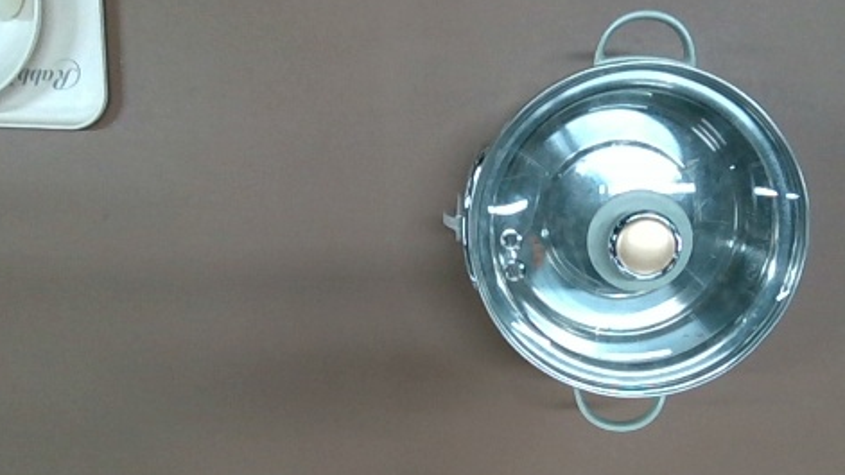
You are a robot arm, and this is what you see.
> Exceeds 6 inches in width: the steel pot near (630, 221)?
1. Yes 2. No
1. Yes
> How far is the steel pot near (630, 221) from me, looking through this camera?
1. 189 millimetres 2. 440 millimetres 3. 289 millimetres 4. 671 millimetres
2. 440 millimetres
